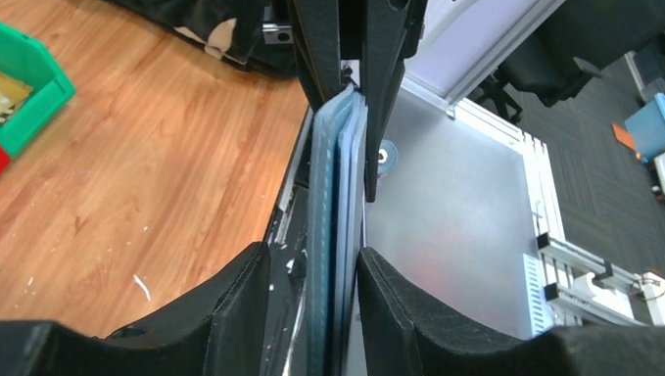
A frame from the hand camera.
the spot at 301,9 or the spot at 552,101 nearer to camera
the spot at 301,9
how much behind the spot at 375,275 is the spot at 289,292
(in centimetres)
41.8 centimetres
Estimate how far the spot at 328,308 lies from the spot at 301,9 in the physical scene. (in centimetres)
10.5 centimetres
